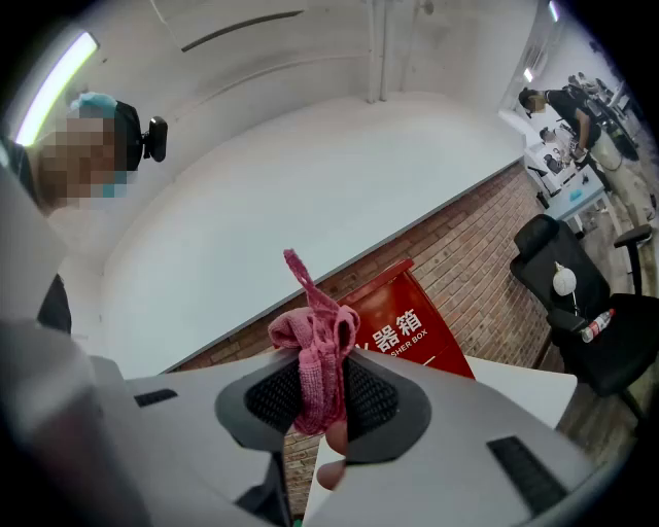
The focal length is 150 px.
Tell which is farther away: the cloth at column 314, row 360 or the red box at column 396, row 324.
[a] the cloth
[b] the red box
b
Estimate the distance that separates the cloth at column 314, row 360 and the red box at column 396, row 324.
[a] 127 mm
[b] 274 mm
b
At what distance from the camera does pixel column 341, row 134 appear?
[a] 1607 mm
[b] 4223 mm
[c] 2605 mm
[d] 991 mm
d
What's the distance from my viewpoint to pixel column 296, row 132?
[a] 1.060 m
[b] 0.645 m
a
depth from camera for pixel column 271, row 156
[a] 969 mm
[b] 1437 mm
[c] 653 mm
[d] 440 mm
a
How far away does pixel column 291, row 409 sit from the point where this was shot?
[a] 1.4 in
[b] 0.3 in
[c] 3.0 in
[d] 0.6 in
c
